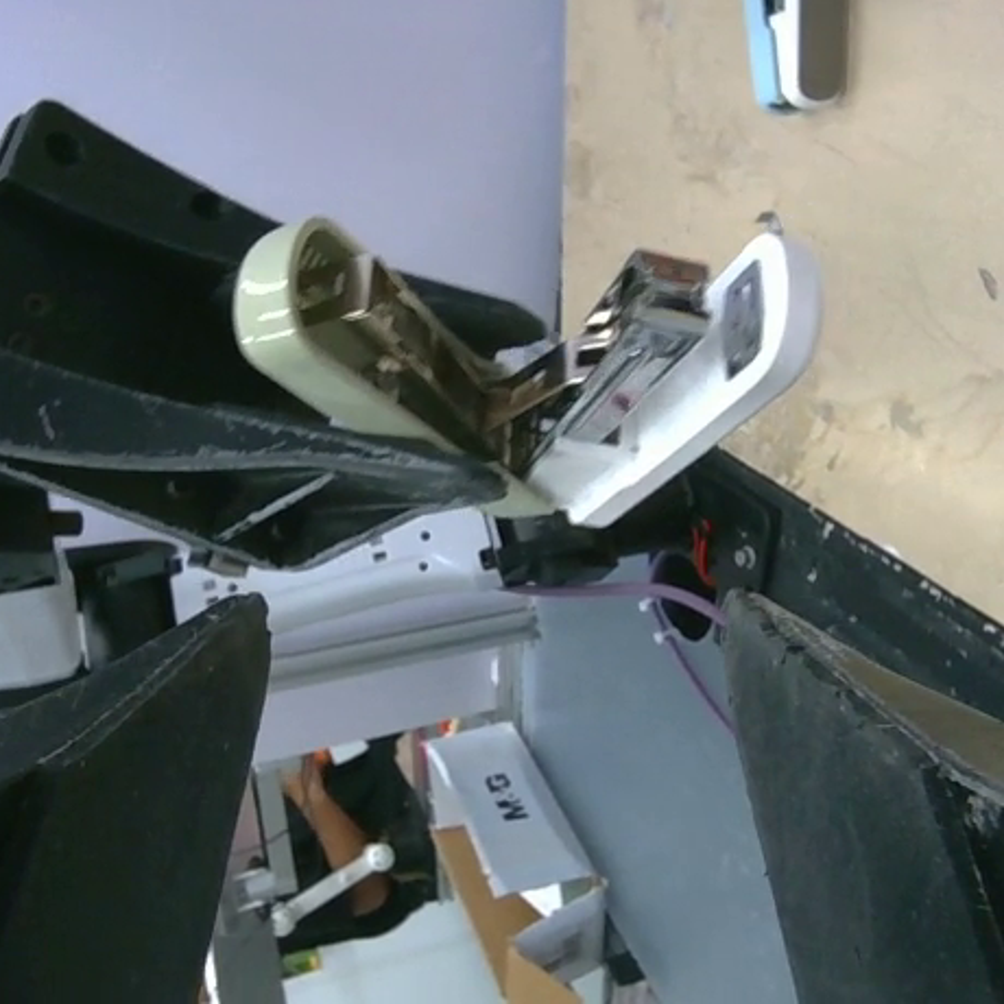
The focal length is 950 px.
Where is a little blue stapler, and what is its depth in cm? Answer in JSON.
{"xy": [810, 86], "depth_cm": 44.2}
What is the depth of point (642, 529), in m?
0.61
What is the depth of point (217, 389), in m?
0.24
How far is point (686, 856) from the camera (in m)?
0.72
